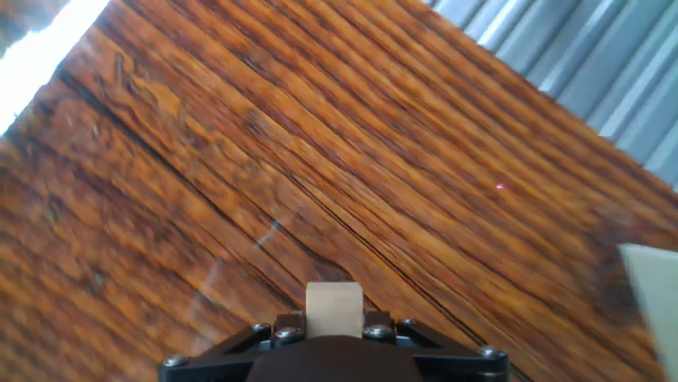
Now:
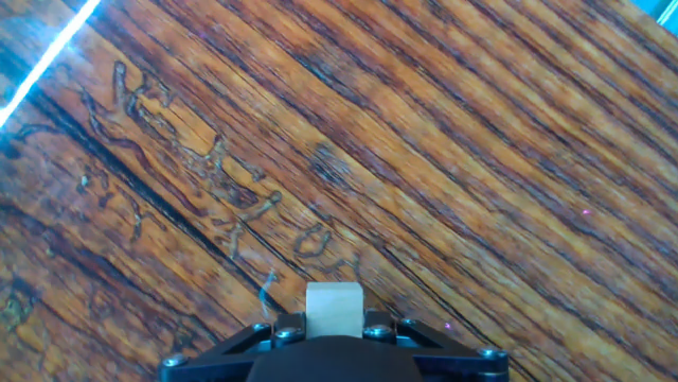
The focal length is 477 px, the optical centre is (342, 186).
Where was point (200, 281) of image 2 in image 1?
[172, 196]
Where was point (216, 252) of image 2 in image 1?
[182, 177]
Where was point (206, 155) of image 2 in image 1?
[175, 115]
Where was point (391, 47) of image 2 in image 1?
[294, 46]
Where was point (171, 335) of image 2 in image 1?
[152, 232]
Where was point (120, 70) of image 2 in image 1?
[119, 59]
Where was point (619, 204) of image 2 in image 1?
[439, 148]
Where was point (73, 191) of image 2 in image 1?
[89, 138]
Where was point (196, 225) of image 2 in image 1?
[168, 160]
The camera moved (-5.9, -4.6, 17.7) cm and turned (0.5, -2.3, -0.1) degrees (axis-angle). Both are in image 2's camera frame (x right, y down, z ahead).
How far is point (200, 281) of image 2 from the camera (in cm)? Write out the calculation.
In image 1: (172, 196)
Lens distortion: small
Without the rotation = (172, 196) rotated by (-0.5, 2.3, 0.1) degrees = (193, 200)
Shift in y = 200 - 281 = -81 px
Pixels from centre = 200 - 186 = 14 px
Depth = (focal length * move down - pixels from centre * move ahead) / shift = (477 * (-4.6) - 14 * 17.7) / (-81) = (-2194.2 - 247.8) / (-81) = -2442 / (-81) = 30.1 cm
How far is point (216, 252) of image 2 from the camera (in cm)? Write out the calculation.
In image 1: (182, 177)
Lens distortion: small
Without the rotation = (182, 177) rotated by (-0.5, 2.3, 0.1) degrees = (203, 181)
Shift in y = 181 - 252 = -71 px
Pixels from centre = 181 - 186 = -5 px
Depth = (focal length * move down - pixels from centre * move ahead) / shift = (477 * (-4.6) - (-5) * 17.7) / (-71) = (-2194.2 - (-88.5)) / (-71) = -2105.7 / (-71) = 29.7 cm
